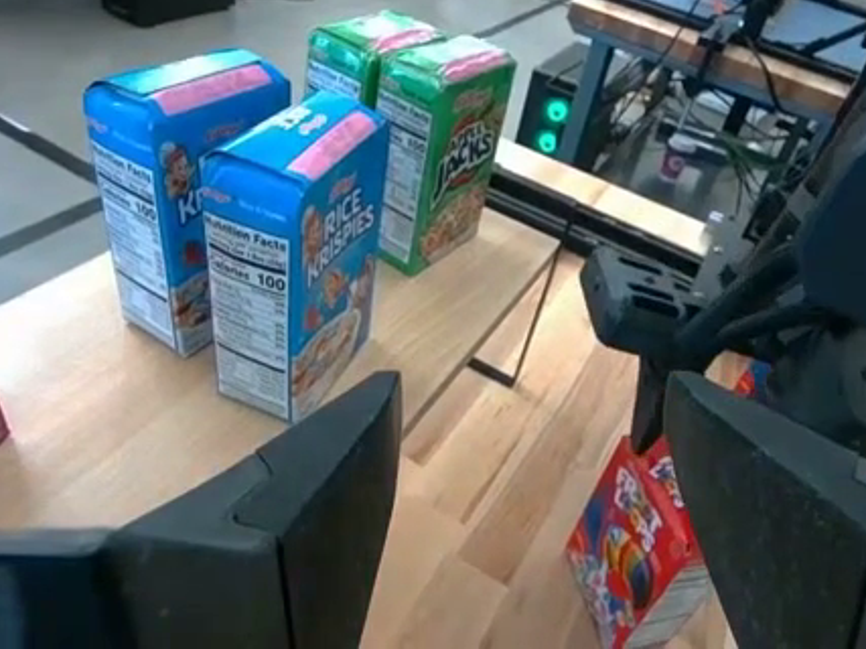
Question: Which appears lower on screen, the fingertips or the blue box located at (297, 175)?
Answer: The fingertips

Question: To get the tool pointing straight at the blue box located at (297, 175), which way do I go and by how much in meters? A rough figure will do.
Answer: Left by 0.07 m, up by 0.01 m

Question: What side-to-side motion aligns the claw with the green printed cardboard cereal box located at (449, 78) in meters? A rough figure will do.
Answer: Left by 0.03 m

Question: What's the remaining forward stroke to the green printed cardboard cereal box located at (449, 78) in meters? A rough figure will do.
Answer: Approximately 0.25 m

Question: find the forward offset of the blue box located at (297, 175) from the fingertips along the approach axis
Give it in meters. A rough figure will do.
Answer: Approximately 0.13 m

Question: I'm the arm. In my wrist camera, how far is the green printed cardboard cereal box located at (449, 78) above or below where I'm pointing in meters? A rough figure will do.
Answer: Up by 0.04 m

